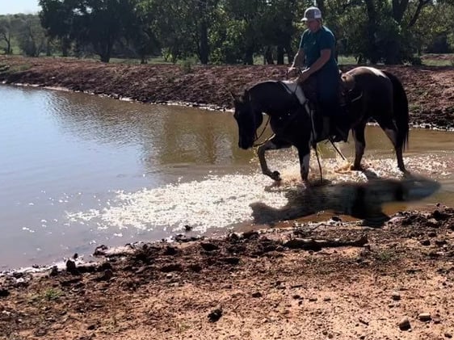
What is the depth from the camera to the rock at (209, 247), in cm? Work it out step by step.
Edges: (200, 246), (218, 247)
Physical span across the line of sight ~ 19.1 cm
Span in pixels = sqrt((218 - 200)**2 + (247 - 246)**2) = 18 px
Focal length ~ 550 px
Distance from the camera = focal length * physical span / span in pixels = 550 * 19.1 / 18 = 583.6 cm
